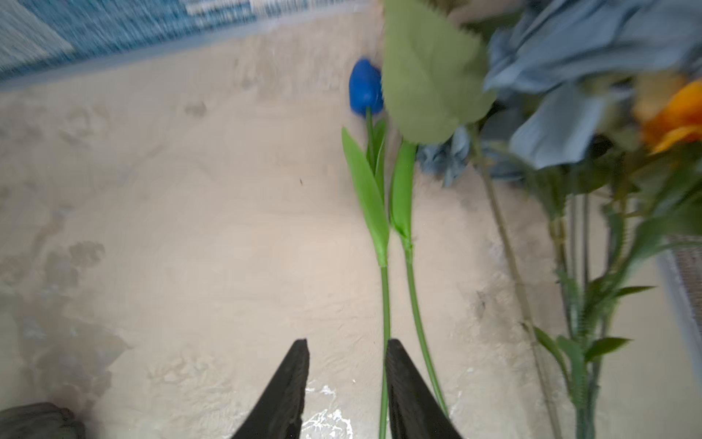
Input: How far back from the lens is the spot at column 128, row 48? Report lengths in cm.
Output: roughly 29.1 cm
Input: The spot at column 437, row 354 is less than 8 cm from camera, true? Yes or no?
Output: no
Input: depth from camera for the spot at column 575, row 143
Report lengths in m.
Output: roughly 0.123 m
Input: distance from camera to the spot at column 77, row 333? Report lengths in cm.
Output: roughly 22.0 cm
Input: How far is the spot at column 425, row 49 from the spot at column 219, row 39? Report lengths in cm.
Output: roughly 22.8 cm
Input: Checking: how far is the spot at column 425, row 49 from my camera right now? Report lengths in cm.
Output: roughly 16.0 cm
